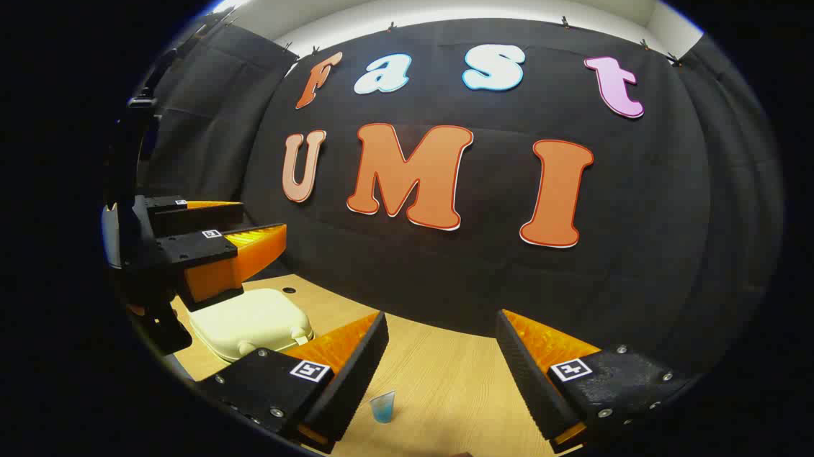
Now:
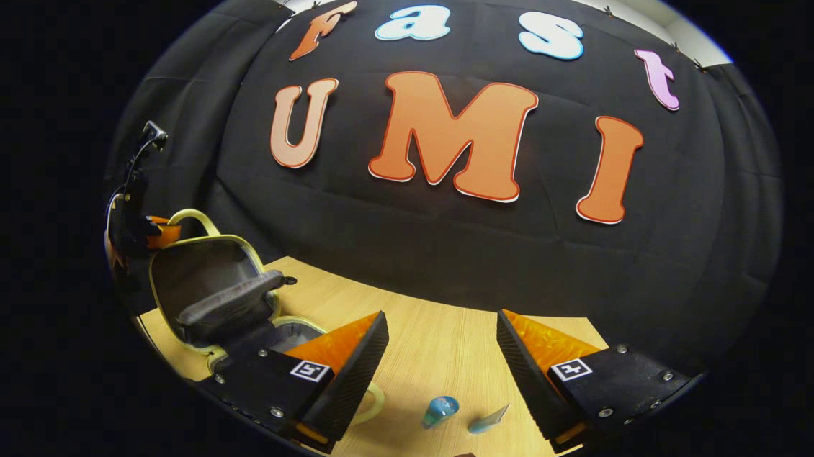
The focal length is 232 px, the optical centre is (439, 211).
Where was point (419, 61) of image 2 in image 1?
[383, 112]
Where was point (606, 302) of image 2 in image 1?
[574, 328]
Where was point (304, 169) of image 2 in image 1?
[305, 203]
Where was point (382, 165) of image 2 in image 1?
[356, 201]
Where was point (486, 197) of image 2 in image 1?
[433, 226]
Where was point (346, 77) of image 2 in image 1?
[333, 127]
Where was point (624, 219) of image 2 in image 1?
[579, 242]
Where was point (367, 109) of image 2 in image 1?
[346, 155]
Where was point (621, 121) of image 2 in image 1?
[564, 142]
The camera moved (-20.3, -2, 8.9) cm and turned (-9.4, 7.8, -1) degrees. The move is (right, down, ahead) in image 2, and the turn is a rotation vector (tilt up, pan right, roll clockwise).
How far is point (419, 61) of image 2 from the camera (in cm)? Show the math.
In image 1: (383, 112)
Lens distortion: too large to triangulate
Depth by eye ≈ 47.3 cm
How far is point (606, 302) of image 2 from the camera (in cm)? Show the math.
In image 1: (574, 328)
Lens distortion: too large to triangulate
Depth by eye ≈ 53.7 cm
